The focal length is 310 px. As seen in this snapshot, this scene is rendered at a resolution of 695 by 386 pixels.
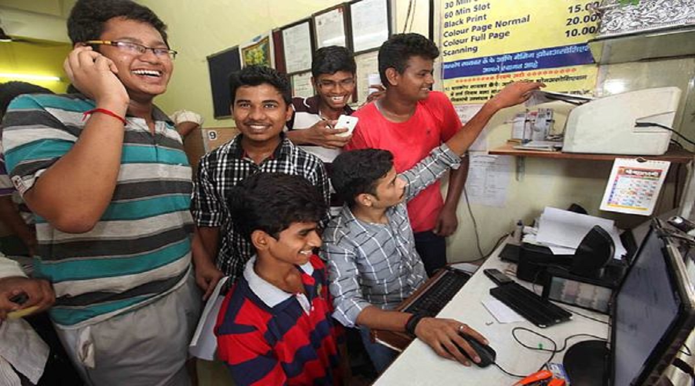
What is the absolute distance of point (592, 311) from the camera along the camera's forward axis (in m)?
0.99

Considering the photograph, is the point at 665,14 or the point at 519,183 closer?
the point at 665,14

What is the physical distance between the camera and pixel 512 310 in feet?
3.26

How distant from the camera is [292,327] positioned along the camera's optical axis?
37.4 inches

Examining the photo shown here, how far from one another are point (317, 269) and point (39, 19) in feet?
17.2

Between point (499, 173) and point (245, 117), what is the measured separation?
127 centimetres

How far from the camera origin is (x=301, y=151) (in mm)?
1323

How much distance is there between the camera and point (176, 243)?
3.40 ft

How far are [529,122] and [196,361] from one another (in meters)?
2.13

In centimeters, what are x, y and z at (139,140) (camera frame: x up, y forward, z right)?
(16, 94, -63)

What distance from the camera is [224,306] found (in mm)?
958

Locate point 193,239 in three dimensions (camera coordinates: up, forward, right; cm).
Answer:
(-20, 138, -68)

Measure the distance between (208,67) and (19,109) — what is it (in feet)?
7.77

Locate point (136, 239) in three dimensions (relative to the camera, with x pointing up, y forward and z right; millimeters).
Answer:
(-137, 918, -618)

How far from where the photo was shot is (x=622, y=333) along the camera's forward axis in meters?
0.68

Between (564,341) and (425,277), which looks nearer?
(564,341)

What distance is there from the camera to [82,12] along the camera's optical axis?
854 millimetres

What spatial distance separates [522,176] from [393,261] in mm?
851

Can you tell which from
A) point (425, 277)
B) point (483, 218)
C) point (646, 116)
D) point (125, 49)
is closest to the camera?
point (125, 49)

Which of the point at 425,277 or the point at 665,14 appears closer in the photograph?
the point at 665,14

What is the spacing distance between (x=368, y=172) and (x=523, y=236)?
2.47 feet

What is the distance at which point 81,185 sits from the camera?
2.18ft

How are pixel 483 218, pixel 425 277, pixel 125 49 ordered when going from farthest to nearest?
pixel 483 218, pixel 425 277, pixel 125 49
